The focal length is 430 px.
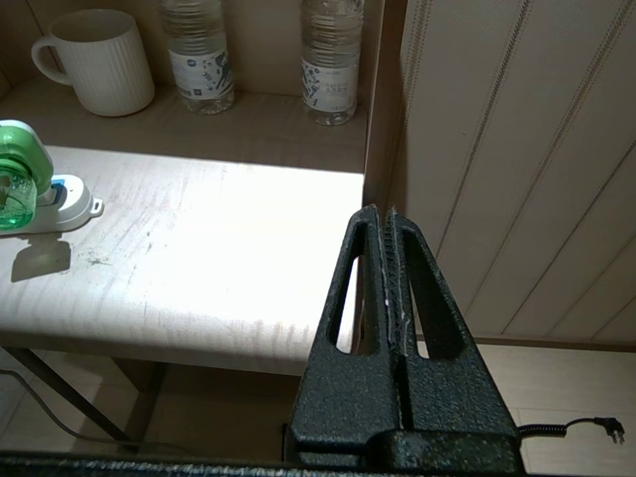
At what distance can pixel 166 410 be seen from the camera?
1.144m

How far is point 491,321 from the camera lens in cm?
116.0

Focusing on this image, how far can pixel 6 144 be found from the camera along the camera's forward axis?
0.361 meters

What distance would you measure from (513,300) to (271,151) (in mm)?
817

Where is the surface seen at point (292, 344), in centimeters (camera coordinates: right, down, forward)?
(-2.2, 9.3, 37.9)

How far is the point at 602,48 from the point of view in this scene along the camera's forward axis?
0.543 meters

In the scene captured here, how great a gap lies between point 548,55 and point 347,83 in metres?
0.287

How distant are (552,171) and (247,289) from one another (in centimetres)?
59.4

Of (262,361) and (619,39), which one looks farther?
(619,39)

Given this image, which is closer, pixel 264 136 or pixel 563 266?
pixel 264 136

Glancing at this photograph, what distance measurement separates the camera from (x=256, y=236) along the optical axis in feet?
1.432

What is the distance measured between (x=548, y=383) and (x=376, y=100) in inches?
45.60

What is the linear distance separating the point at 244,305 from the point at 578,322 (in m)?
1.079

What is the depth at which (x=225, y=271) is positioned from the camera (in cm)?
40.9

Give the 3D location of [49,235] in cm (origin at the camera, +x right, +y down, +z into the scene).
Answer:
(-26.6, -0.3, 43.7)

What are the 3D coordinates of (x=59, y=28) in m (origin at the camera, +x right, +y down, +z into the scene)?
(-0.311, -0.254, 0.531)

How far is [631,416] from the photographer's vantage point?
3.754 ft

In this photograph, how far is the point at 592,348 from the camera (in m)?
1.245

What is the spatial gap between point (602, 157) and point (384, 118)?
48.5 centimetres

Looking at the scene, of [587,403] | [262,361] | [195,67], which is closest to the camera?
[262,361]

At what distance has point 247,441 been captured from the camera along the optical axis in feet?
3.586

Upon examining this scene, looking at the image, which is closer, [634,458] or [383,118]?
[383,118]

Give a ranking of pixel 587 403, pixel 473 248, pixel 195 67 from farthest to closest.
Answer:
1. pixel 587 403
2. pixel 473 248
3. pixel 195 67
